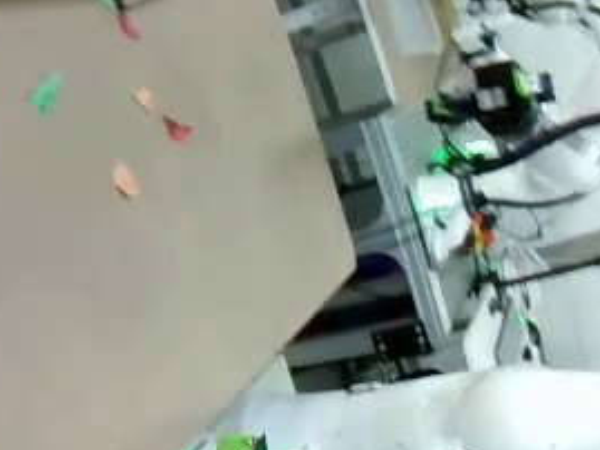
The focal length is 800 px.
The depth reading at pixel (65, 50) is 67.9 centimetres.
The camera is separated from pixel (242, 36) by 109.1 centimetres.
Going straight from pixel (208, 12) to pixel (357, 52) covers 150.2 centimetres.
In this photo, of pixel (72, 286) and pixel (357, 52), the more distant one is pixel (357, 52).
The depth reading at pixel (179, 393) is 71.7 centimetres.
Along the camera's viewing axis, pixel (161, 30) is 86.9 centimetres out.
